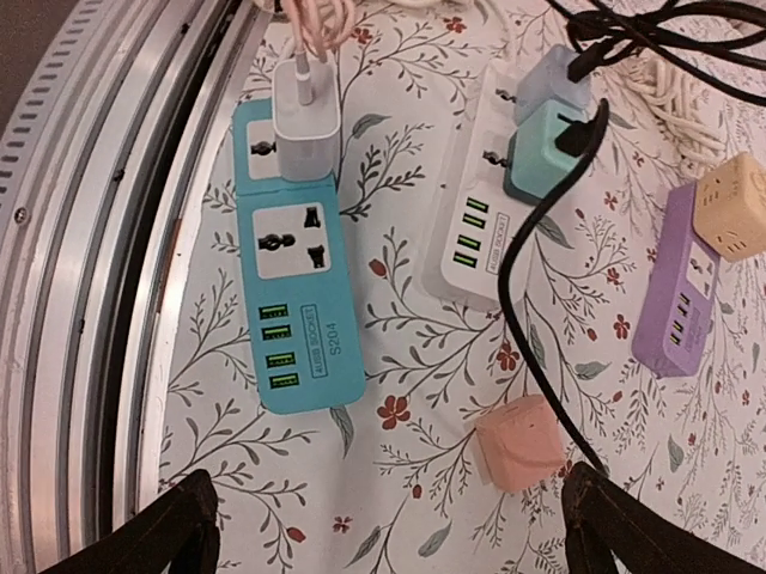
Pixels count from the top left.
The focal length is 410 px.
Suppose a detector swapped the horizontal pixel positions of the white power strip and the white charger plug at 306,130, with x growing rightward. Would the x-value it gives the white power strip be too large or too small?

too small

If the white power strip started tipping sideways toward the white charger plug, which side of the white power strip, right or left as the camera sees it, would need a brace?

left

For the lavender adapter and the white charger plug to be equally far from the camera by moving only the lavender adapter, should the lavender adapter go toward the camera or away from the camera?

toward the camera

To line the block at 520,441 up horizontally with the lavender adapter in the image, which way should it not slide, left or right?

left

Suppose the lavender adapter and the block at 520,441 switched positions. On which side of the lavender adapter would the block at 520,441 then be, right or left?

right

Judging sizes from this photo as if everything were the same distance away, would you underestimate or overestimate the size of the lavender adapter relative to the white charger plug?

underestimate

